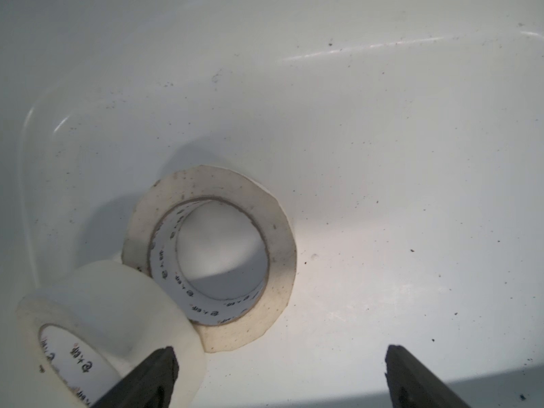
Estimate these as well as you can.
Given 10 cm, is the point at (25, 235) nearer the camera than that? Answer yes or no.
no

Given 30 cm, is the point at (318, 394) nearer the camera than that? Answer yes or no.
yes

Given 12 cm, is the point at (158, 104) nearer the camera than that? Answer yes or no.
no

Given 30 cm, is the point at (477, 258) nearer the camera than that? Answer yes or no.
yes

Given 27 cm, is the point at (410, 108) nearer the camera than that? Answer yes or no.
yes

Given 8 cm, is the point at (87, 276) nearer the camera than that? Answer yes or no.
no

Find the depth of the point at (129, 88).
It's roughly 17.5 cm from the lens.

